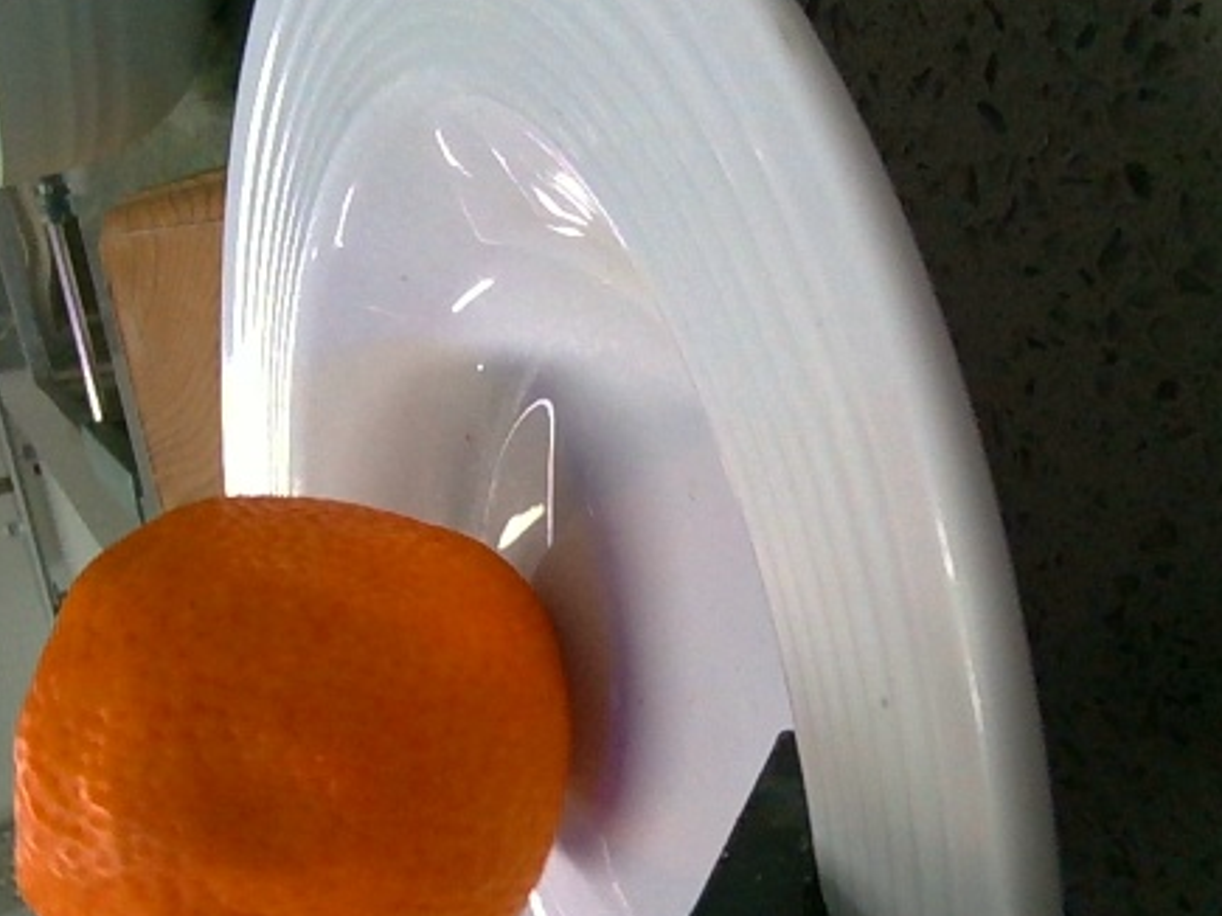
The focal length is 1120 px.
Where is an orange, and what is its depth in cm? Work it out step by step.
Location: (285, 748)
Edge pixels: (15, 762), (566, 762)
Size in the image = 566 - 15 = 551 px
Real size ≈ 6.5 cm
Distance from the camera = focal length · real size / size in the image = 1120 · 6.5 / 551 = 13.2 cm
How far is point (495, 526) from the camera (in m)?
0.175
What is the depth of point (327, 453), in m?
0.203
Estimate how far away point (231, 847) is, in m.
0.128
